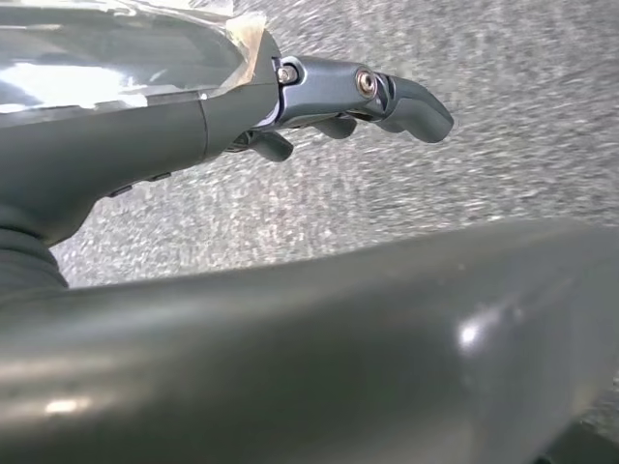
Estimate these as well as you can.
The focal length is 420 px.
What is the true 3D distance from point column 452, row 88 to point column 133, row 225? approx. 59 cm
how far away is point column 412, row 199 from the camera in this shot approx. 52 cm
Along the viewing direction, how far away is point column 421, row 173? approx. 52 cm
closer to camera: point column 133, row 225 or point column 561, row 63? point column 561, row 63
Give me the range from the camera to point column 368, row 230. approx. 55 cm
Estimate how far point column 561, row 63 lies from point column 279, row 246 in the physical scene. approx. 42 cm
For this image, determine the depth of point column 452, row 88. approx. 50 cm
